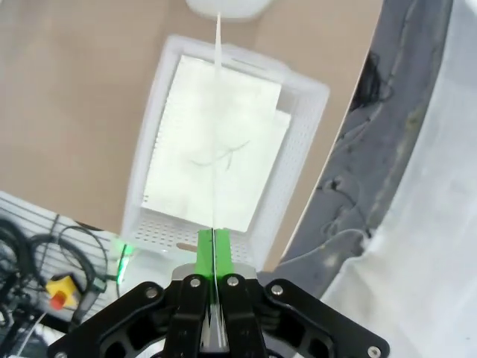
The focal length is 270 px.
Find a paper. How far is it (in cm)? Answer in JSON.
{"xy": [250, 130], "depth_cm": 39.8}
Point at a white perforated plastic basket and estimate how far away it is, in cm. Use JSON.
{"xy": [151, 230], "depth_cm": 39.2}
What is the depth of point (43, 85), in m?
0.332
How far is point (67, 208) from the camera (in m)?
0.403
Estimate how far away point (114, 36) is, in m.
0.328
